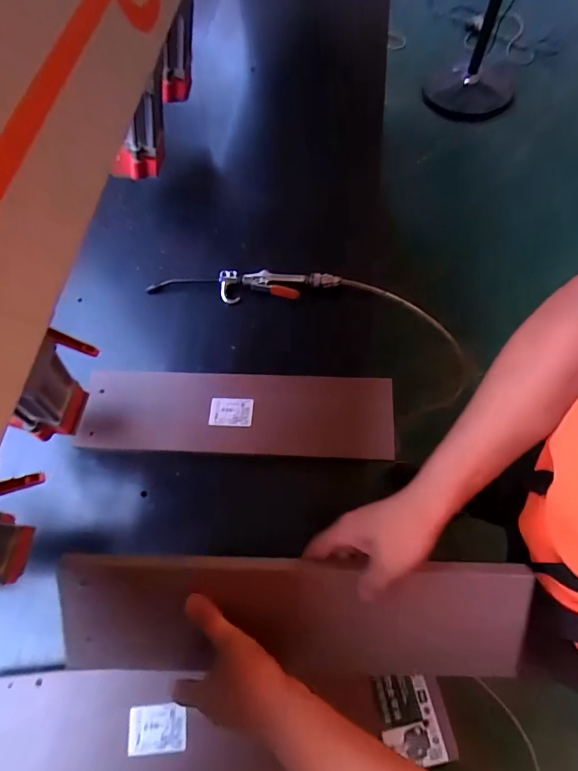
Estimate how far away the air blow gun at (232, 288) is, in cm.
69.5
